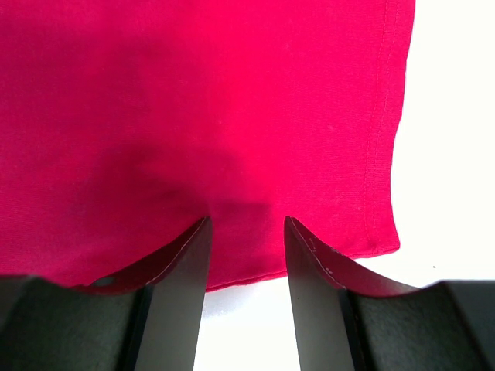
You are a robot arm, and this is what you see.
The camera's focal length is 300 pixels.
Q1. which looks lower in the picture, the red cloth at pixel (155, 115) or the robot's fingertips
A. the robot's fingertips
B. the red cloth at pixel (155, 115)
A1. A

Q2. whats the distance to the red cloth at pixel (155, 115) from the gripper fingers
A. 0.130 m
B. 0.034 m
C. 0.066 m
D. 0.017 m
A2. C

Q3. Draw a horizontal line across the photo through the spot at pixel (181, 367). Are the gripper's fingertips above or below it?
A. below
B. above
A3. B

